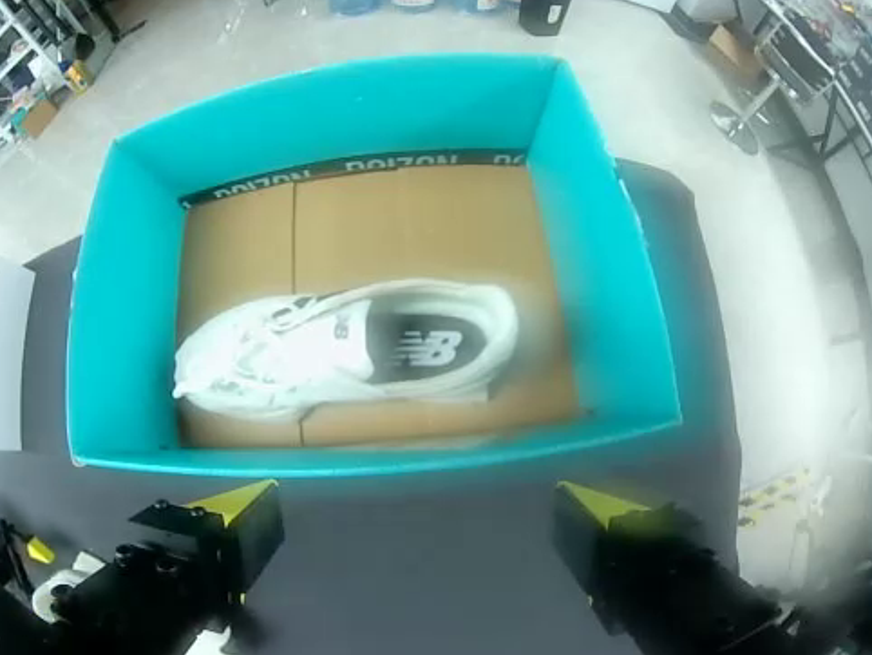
breadth of the white shoe ... 7 cm.
